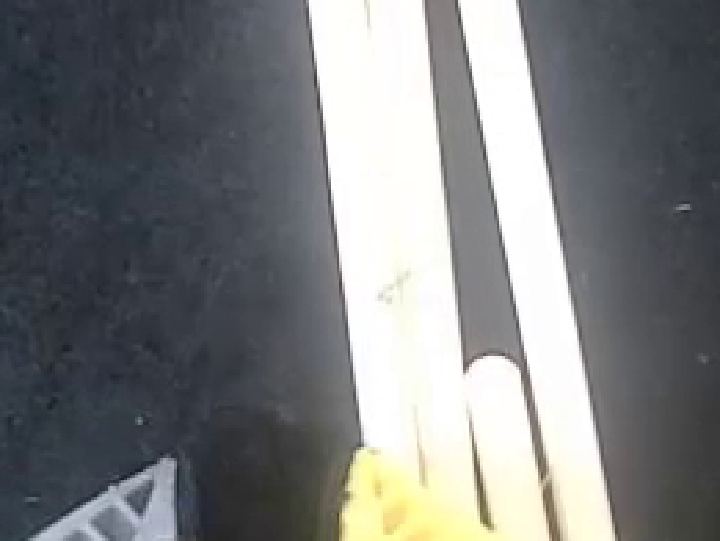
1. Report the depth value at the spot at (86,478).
13.5 centimetres
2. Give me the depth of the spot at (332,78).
13.6 centimetres
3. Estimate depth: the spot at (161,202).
13.6 centimetres
